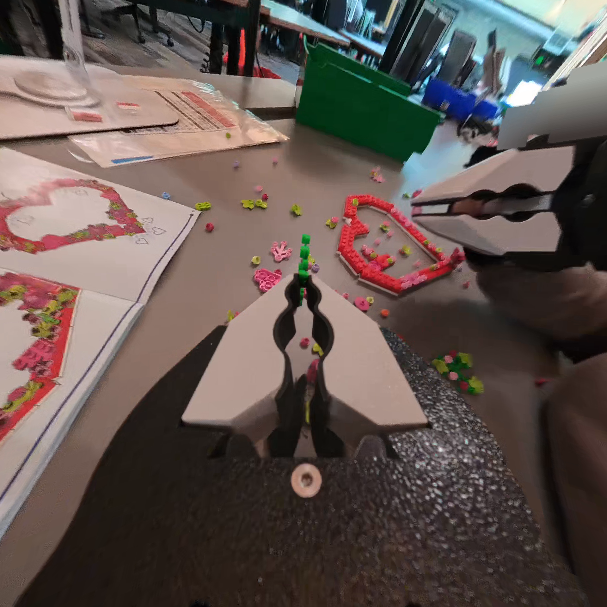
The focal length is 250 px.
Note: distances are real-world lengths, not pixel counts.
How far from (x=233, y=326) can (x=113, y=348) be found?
0.359 feet

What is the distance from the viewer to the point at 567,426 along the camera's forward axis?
204 millimetres

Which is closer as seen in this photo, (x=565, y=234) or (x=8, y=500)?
(x=8, y=500)

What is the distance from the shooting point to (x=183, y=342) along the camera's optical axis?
0.175 m

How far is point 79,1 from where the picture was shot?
94.02 inches

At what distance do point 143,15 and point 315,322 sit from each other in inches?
200.82

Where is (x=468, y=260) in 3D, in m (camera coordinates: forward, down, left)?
(0.254, -0.043, -0.164)

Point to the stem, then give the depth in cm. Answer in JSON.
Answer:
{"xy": [304, 259], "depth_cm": 14.2}

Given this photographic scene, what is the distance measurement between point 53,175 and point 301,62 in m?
0.528

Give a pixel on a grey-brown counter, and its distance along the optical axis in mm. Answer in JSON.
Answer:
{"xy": [229, 256], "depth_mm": 237}

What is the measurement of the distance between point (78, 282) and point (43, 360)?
0.058 m

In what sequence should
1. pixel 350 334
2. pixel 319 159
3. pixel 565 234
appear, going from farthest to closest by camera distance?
pixel 319 159
pixel 565 234
pixel 350 334

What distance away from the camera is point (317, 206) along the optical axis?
34.3cm

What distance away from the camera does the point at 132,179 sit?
0.257 meters

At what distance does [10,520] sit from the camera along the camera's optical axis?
106 millimetres

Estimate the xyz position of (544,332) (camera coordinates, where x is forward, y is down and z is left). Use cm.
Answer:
(30.5, 3.4, -28.8)

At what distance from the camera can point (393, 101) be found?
18.89 inches

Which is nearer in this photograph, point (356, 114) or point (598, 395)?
point (598, 395)

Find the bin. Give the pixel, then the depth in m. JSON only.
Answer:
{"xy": [358, 108], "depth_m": 0.493}

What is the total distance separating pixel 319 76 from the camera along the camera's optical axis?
452 mm
